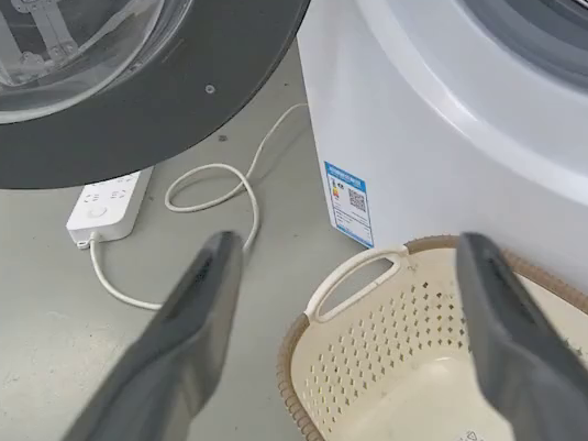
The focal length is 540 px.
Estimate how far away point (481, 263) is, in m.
0.096
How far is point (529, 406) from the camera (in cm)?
7.6
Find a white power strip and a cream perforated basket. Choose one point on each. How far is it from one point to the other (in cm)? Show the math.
White power strip: pixel (109, 201), depth: about 85.1 cm
Cream perforated basket: pixel (377, 383), depth: about 55.4 cm
Gap in the image plane: about 44.6 cm
Depth gap = 85.1 - 55.4 = 29.7 cm
Total distance = sqrt(gap in the image plane^2 + depth gap^2) = sqrt(44.6^2 + 29.7^2) = 53.6 cm
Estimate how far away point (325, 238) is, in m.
0.753
